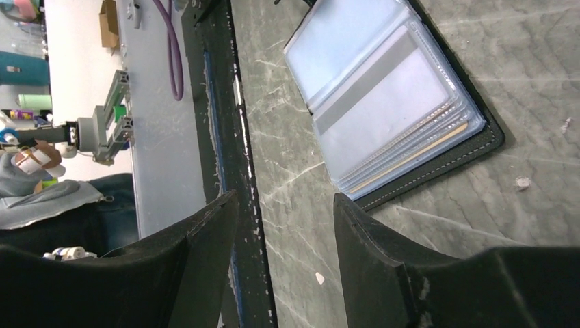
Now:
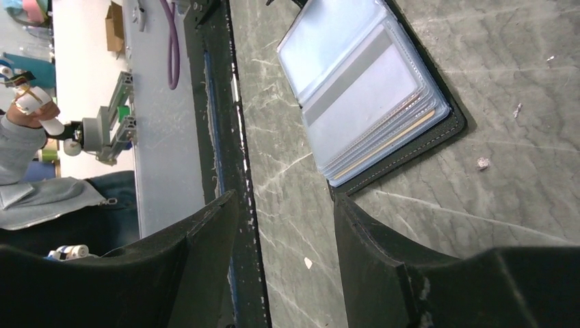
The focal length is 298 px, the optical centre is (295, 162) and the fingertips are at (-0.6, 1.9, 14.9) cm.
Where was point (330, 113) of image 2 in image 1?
[345, 121]
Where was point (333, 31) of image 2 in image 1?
[347, 32]
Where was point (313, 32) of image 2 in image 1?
[325, 32]
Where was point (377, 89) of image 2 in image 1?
[400, 97]
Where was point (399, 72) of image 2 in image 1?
[426, 80]
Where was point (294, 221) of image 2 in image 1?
[304, 233]
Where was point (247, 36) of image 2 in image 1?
[250, 35]
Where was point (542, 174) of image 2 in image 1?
out of view
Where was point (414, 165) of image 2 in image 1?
[441, 181]
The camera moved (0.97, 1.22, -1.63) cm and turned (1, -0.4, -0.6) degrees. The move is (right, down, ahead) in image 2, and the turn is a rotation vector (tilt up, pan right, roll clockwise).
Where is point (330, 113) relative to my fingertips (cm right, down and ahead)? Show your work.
Match in image 1: (345, 121)
Lens distortion: small
Corrected for the turn = (345, 121) rotated by (-1, 0.4, 0.6) degrees = (347, 127)
Parallax in x = 347 − 330 = 17 px
Pixels from centre = 347 − 295 = 52 px
Depth = (focal length × move right − pixels from centre × move ahead) ÷ parallax = (298 × 0.97 − 52 × (-1.63)) ÷ 17 = (289.06 − (-84.76)) ÷ 17 = 373.82 ÷ 17 = 22.0 cm
Right of the camera = (x − centre x) × depth ÷ focal length = (330 − 295) × 22.0 ÷ 298 = 2.6 cm
Down from the camera = (y − centre y) × depth ÷ focal length = (113 − 162) × 22.0 ÷ 298 = -3.6 cm
From the fingertips = (right, down, depth) − fingertips = (2.6, -3.6, 22.0) − (-0.6, 1.9, 14.9) = (3.2, -5.5, 7.1) cm
Between the fingers? no
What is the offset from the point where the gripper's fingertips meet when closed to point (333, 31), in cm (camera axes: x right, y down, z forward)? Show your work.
Match in image 1: (347, 32)
Lens distortion: small
Corrected for the turn = (347, 32) rotated by (-1, 0.4, 0.6) degrees = (350, 39)
Parallax in x = 350 − 333 = 17 px
Pixels from centre = 350 − 295 = 55 px
Depth = (focal length × move right − pixels from centre × move ahead) ÷ parallax = (298 × 0.97 − 55 × (-1.63)) ÷ 17 = (289.06 − (-89.65)) ÷ 17 = 378.71 ÷ 17 = 22.3 cm
Right of the camera = (x − centre x) × depth ÷ focal length = (333 − 295) × 22.3 ÷ 298 = 2.8 cm
Down from the camera = (y − centre y) × depth ÷ focal length = (31 − 162) × 22.3 ÷ 298 = -9.8 cm
From the fingertips = (right, down, depth) − fingertips = (2.8, -9.8, 22.3) − (-0.6, 1.9, 14.9) = (3.4, -11.7, 7.4) cm
Between the fingers? no
